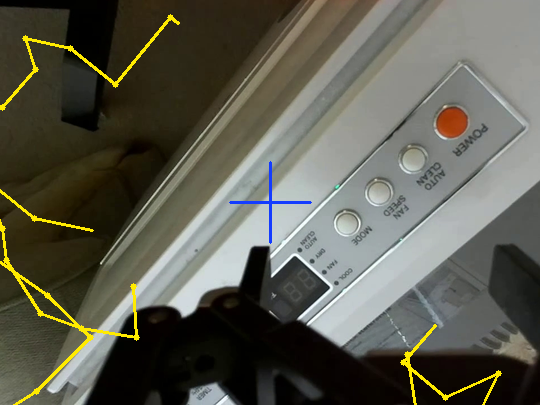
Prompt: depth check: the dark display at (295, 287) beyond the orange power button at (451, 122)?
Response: yes

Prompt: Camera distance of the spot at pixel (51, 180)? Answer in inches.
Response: approximately 41.9 in

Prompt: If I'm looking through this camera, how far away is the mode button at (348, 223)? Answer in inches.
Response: approximately 9.1 in

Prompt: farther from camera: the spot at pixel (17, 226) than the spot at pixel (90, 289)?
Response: yes

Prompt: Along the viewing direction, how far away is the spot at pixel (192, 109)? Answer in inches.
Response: approximately 41.6 in

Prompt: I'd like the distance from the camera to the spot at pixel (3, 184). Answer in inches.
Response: approximately 46.9 in

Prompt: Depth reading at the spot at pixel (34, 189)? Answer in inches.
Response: approximately 40.8 in

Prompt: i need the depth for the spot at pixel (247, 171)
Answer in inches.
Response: approximately 9.8 in

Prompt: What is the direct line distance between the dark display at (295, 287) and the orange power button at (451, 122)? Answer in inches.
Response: approximately 5.1 in

